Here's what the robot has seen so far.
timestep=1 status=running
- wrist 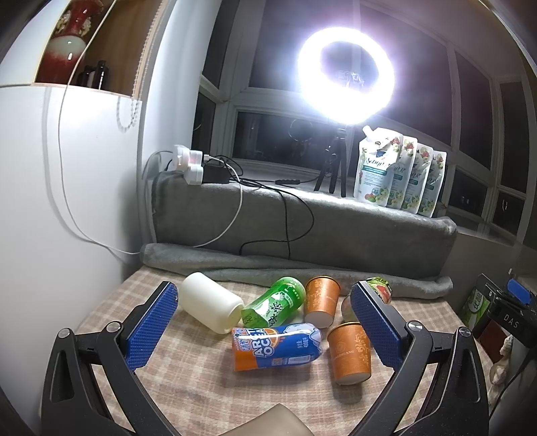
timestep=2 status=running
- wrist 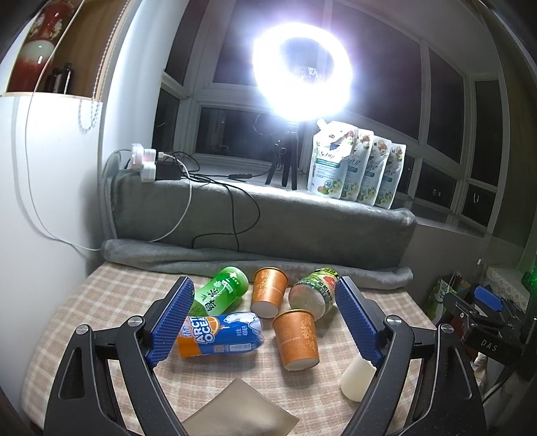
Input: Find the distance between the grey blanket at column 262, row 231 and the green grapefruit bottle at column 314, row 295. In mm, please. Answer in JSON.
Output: {"result_mm": 196}
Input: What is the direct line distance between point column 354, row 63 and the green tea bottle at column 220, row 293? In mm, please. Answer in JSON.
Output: {"result_mm": 1535}
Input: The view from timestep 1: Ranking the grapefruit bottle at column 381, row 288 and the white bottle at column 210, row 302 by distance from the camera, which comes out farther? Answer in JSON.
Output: {"result": "grapefruit bottle"}
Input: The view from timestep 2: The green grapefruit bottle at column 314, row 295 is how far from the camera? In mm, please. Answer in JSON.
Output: {"result_mm": 353}
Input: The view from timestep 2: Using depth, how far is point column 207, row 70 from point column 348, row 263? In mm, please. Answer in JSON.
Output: {"result_mm": 1230}
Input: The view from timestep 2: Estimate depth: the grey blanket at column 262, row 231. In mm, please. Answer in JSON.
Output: {"result_mm": 483}
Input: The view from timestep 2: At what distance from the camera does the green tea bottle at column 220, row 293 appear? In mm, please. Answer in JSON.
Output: {"result_mm": 342}
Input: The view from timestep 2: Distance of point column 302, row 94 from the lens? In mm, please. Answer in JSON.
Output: {"result_mm": 471}
